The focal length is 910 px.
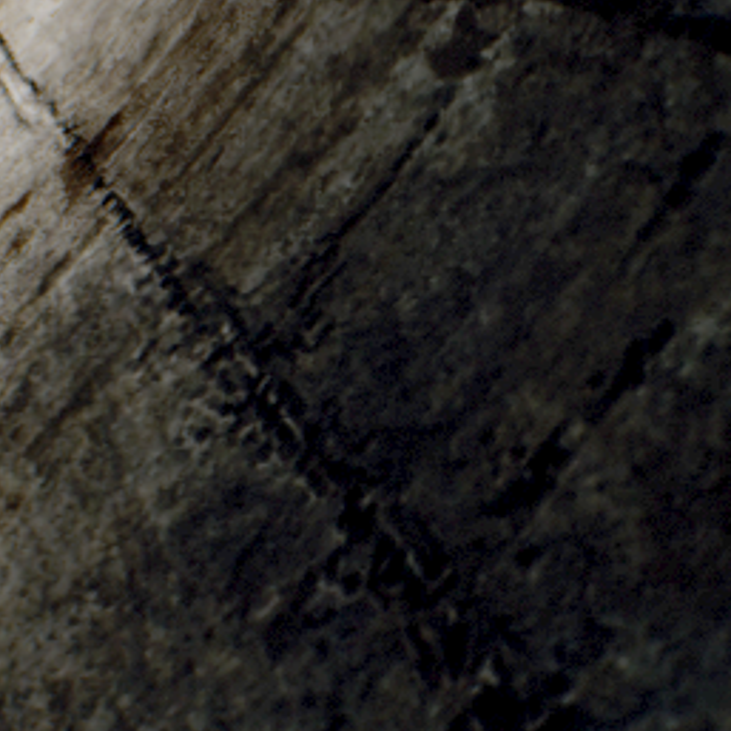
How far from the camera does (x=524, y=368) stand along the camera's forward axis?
46 cm

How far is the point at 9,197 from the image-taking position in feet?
3.83

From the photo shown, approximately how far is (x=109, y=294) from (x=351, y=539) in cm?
44

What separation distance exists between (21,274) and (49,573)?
43 cm

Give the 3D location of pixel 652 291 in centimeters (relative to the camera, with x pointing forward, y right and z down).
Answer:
(43, 14, -4)

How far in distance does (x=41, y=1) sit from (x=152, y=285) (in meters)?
1.02

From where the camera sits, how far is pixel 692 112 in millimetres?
455

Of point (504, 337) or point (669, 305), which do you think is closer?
point (669, 305)

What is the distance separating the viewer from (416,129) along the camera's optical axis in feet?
2.07

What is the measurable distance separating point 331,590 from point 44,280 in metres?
0.60

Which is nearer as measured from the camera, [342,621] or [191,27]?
[342,621]

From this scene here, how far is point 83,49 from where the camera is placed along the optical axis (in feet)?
4.21

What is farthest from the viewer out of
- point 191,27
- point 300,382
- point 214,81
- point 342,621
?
point 191,27

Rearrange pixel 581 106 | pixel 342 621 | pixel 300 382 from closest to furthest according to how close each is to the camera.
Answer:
pixel 342 621
pixel 581 106
pixel 300 382

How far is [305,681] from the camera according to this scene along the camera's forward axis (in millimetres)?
470

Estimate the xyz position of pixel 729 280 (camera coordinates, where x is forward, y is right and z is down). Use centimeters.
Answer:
(40, 17, -4)

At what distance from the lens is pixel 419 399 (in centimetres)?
51

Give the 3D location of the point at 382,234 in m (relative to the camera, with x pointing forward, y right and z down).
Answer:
(0.61, 0.01, -0.09)

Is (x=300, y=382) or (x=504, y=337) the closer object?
(x=504, y=337)

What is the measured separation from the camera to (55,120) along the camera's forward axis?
121cm

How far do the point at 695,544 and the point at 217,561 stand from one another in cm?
30

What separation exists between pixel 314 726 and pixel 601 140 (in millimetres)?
340

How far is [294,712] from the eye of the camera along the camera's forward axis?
47 cm
